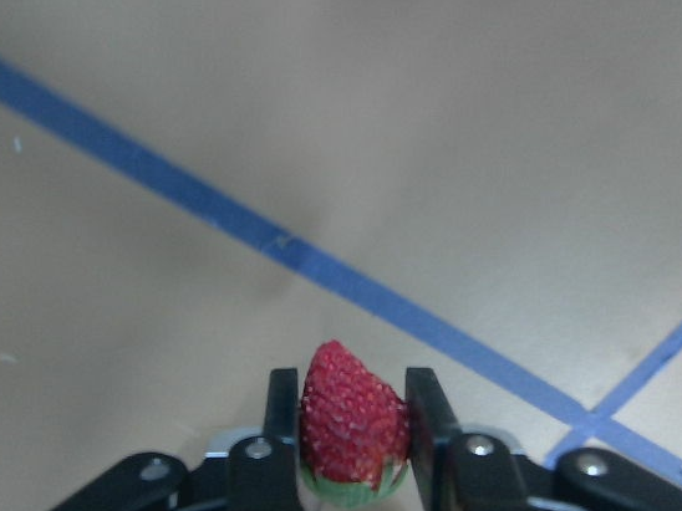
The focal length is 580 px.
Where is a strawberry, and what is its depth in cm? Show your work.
Position in the image: (355, 418)
Edges: (354, 356), (354, 506)
Apparent size = 506 − 356 = 150 px
True size ≈ 3.5 cm
Distance = focal length × true size ÷ apparent size = 580 × 3.5 ÷ 150 = 13.5 cm
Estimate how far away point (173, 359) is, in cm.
18.2
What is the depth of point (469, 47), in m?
0.15
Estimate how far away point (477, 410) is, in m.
0.21
